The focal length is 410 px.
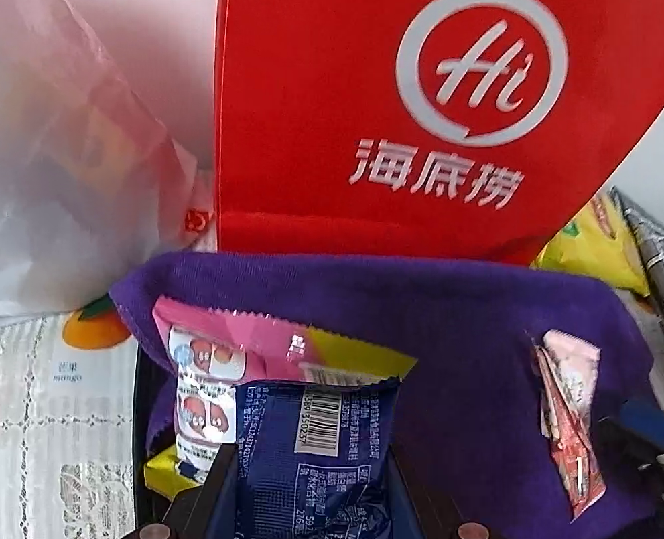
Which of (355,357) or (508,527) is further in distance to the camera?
(508,527)

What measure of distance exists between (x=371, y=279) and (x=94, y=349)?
160mm

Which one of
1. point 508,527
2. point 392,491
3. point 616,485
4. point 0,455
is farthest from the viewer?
point 616,485

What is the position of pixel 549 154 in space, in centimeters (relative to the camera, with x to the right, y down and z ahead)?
(11.7, -6.8, 19.8)

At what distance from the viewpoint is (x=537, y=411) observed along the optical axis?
226mm

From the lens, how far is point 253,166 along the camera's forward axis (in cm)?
19.1

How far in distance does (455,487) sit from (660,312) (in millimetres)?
320

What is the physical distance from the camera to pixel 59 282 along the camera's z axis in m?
0.175

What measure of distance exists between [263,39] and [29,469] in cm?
22.2

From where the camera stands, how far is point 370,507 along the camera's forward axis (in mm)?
98

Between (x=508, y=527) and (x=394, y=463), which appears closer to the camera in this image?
(x=394, y=463)

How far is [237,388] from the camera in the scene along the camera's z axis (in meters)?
0.119

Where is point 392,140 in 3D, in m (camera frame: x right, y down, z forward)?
(0.029, -0.062, 0.190)

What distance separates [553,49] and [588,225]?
0.686ft

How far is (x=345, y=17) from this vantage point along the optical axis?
5.44 inches

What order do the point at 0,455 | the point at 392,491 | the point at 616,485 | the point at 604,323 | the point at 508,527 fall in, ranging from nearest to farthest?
1. the point at 392,491
2. the point at 0,455
3. the point at 508,527
4. the point at 616,485
5. the point at 604,323

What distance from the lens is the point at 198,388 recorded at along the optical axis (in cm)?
13.1

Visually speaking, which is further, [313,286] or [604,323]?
[604,323]

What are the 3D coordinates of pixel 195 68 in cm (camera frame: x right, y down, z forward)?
(-8.8, -14.2, 24.8)

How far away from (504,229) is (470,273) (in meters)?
0.036

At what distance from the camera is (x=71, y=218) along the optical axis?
6.16 inches

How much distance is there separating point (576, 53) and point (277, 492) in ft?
0.703

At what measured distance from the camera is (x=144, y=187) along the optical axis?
19.9 cm
